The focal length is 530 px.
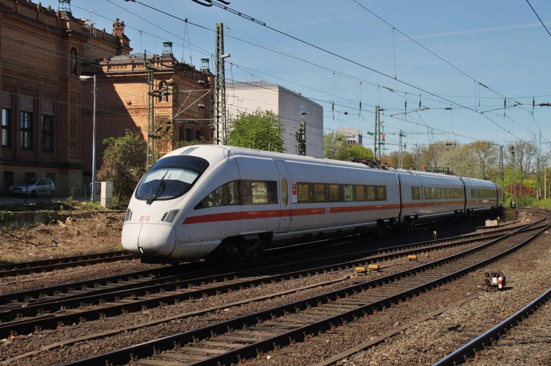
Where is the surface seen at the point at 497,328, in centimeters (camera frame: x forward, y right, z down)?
(792, 330, 216)

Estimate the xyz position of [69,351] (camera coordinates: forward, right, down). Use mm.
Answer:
(6707, -2605, 2118)

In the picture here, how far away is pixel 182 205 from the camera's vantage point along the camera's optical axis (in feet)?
38.8

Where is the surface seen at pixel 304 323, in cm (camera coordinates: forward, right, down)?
(833, 46, 221)

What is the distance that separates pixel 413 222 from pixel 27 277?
18.6 meters

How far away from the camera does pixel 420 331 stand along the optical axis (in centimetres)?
801

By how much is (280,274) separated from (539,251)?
11445 mm

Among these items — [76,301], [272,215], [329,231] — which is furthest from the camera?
[329,231]

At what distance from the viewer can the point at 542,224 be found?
36031mm

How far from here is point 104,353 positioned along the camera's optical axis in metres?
6.39

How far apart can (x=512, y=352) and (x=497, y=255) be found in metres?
10.9

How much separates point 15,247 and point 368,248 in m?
12.1

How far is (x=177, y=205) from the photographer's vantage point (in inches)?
465

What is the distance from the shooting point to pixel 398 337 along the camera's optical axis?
768cm

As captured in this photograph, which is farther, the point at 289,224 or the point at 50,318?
the point at 289,224

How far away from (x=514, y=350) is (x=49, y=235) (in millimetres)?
17234

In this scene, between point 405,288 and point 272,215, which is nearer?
point 405,288

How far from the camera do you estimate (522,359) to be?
675 cm

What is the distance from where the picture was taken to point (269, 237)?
15.0 m

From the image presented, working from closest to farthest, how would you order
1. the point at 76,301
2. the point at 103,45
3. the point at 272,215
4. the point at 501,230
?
the point at 76,301 < the point at 272,215 < the point at 501,230 < the point at 103,45

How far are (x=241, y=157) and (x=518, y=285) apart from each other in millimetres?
7401

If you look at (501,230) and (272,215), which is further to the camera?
(501,230)

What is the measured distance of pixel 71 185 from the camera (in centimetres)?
3167
